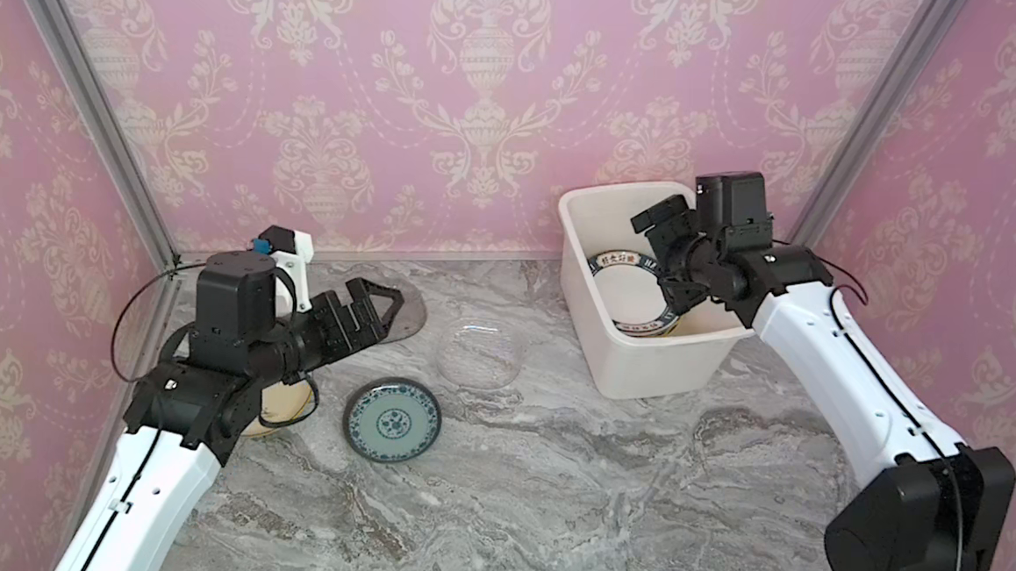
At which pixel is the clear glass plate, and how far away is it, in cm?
(477, 358), 109.2 cm
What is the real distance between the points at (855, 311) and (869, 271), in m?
0.07
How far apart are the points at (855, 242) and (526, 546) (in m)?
0.76
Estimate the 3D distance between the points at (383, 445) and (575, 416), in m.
0.30
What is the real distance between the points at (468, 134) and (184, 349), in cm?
59.7
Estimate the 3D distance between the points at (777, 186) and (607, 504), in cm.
65.2
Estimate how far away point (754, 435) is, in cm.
100.4
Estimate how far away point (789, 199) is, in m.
1.18
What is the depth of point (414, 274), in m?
1.22
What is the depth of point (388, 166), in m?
1.12
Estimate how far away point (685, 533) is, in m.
0.90
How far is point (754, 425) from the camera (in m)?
1.01
